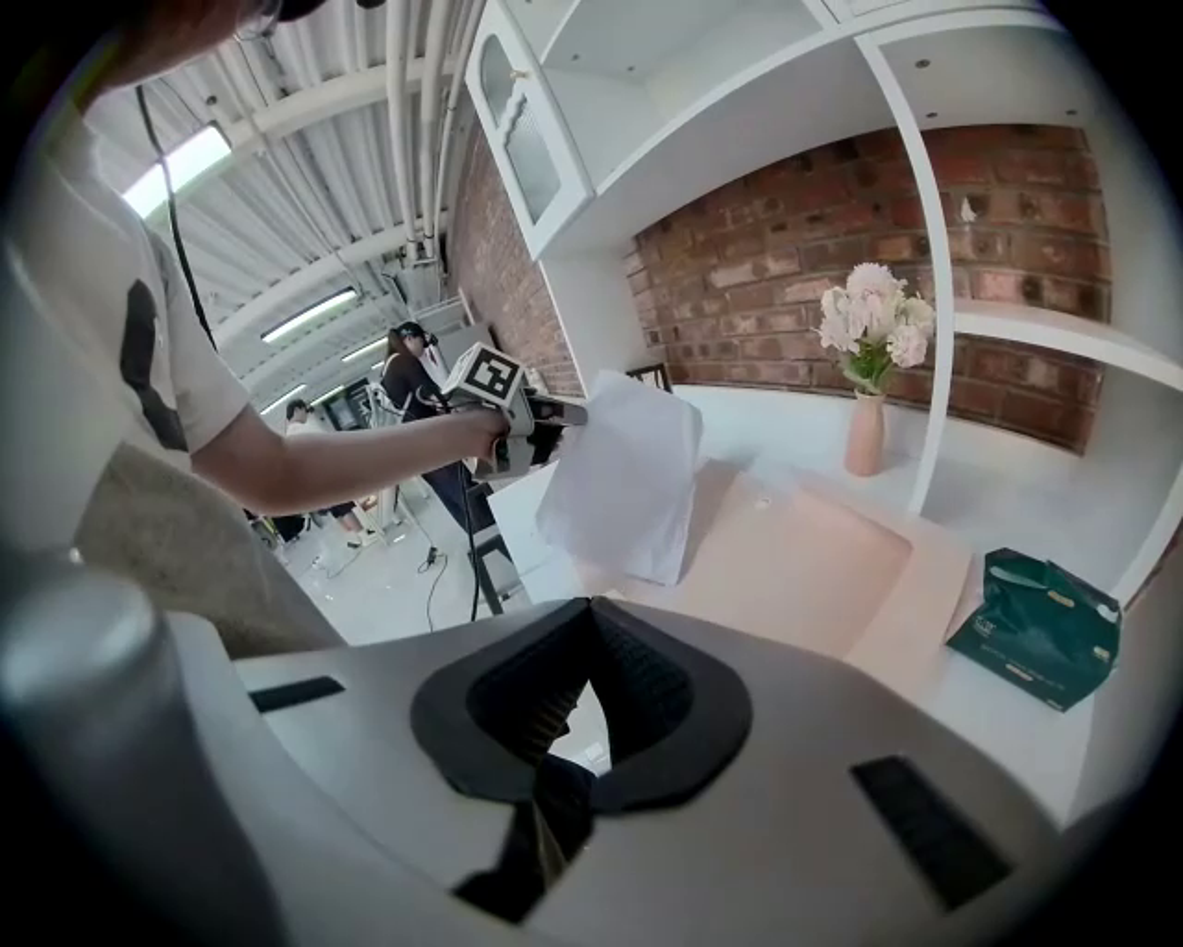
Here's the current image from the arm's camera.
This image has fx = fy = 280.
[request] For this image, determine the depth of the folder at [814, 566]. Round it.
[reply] 26 cm
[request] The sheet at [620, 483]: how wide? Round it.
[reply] 21 cm
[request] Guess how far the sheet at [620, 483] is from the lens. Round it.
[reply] 39 cm
